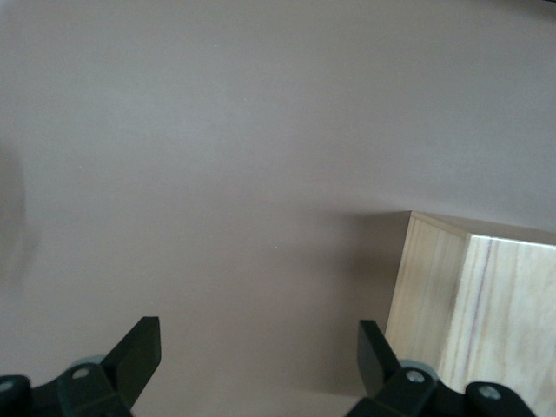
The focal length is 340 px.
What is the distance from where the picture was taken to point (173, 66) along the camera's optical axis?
61.8 centimetres

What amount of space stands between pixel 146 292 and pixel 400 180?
1.808 feet

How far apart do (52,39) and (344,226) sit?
64.5 cm

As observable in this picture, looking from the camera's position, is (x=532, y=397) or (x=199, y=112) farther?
(x=199, y=112)

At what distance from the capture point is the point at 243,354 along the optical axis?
2.297 feet

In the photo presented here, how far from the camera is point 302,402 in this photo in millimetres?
716

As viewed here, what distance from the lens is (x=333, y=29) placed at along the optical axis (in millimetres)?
607

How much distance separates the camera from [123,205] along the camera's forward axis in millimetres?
656

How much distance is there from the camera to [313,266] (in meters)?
0.672

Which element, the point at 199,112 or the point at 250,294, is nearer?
the point at 199,112

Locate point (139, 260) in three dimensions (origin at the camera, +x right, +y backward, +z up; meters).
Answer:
(-0.283, -0.672, -0.096)

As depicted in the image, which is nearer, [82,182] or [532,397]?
[532,397]

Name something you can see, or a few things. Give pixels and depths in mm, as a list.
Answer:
- wooden box (473,304): 459 mm

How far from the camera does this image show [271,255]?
0.669 meters

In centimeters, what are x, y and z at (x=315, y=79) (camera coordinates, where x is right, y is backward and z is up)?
(6.5, -62.0, 24.5)

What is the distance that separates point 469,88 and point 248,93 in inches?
16.22

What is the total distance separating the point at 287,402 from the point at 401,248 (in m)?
0.406

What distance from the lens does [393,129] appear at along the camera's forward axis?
632 millimetres
